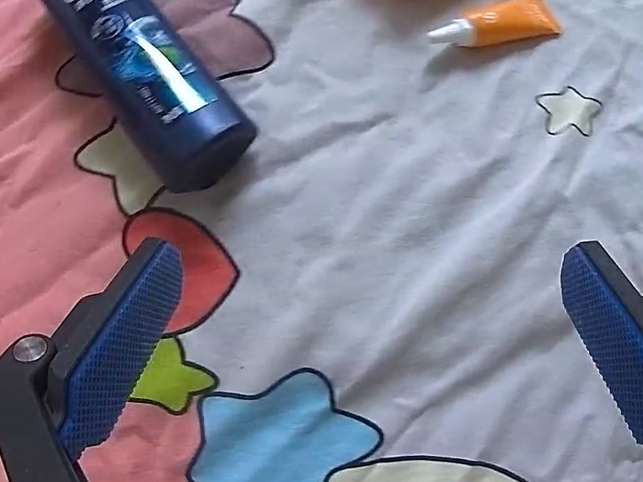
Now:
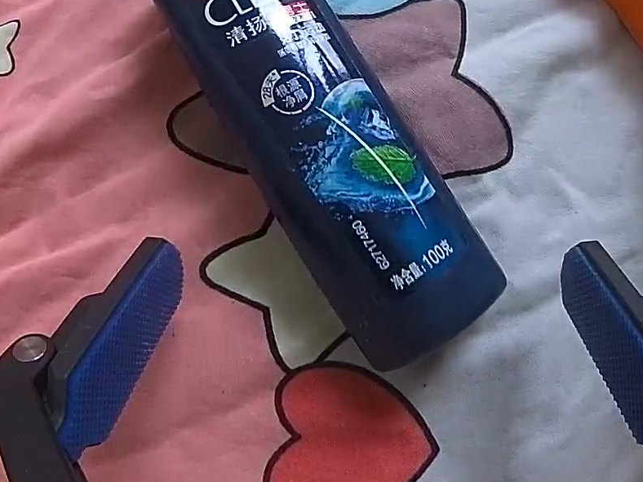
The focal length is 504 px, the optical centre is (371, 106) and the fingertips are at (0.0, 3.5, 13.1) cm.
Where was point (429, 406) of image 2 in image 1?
[228, 236]
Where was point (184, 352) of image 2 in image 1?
[66, 214]
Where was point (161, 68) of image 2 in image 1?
[51, 44]
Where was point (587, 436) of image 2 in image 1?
[369, 262]
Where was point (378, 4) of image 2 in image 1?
out of view
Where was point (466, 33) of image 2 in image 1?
out of view
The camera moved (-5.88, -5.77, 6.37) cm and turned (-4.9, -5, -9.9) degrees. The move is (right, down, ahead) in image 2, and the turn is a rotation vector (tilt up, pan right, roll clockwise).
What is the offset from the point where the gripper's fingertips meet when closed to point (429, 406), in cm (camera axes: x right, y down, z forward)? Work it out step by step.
Match in image 1: (228, 236)
Lens distortion: too large to triangulate
Depth by eye ≈ 11.8 cm
Right of the camera ≈ 1.6 cm
Down from the camera ≈ 8.1 cm
From the fingertips = (right, down, depth) - fingertips = (1.6, 8.1, 11.8) - (0.0, 3.5, 13.1) = (1.6, 4.6, -1.3) cm
Between the fingers? no
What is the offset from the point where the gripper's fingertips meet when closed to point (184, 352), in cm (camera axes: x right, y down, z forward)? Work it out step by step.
Match in image 1: (66, 214)
Lens distortion: too large to triangulate
Depth by eye ≈ 11.5 cm
Right of the camera ≈ -4.9 cm
Down from the camera ≈ 6.5 cm
From the fingertips = (right, down, depth) - fingertips = (-4.9, 6.5, 11.5) - (0.0, 3.5, 13.1) = (-4.9, 3.0, -1.6) cm
Between the fingers? no
